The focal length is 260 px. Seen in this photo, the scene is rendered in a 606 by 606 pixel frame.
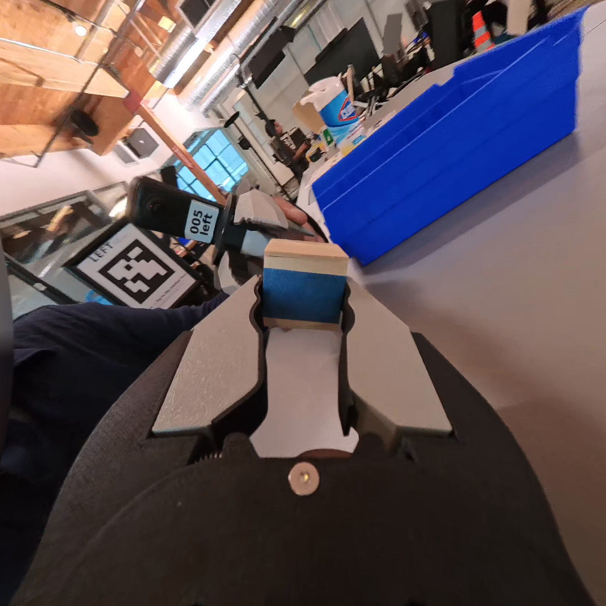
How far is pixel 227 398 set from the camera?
0.069m

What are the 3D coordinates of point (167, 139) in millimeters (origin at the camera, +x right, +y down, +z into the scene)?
(-2374, -2855, 4457)

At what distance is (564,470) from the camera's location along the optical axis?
0.120 meters

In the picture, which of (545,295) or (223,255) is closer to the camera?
(545,295)

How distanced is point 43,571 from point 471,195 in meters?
0.399

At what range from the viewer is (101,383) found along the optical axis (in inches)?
13.80

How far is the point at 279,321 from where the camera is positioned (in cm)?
12.9

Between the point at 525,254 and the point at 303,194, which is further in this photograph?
the point at 303,194

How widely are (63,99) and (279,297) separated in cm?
597.2

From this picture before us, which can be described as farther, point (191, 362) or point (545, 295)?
point (545, 295)

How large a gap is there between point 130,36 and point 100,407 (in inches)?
222.92

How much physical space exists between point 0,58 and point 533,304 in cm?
465.5

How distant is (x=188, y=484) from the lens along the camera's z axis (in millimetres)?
49

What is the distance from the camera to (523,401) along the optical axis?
147 mm

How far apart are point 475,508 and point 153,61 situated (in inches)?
212.22

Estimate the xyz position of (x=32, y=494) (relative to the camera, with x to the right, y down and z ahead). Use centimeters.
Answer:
(-26.7, 18.8, 25.3)

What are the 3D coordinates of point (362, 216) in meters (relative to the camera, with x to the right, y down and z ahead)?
(0.071, -0.105, 0.311)

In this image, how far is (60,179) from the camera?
390.7 centimetres

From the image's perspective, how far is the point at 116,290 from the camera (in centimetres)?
79.9

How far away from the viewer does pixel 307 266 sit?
4.69 inches

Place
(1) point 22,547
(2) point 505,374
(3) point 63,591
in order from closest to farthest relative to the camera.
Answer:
1. (3) point 63,591
2. (2) point 505,374
3. (1) point 22,547

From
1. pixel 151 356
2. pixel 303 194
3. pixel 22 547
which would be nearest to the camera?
pixel 22 547

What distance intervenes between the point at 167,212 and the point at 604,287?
0.337 metres
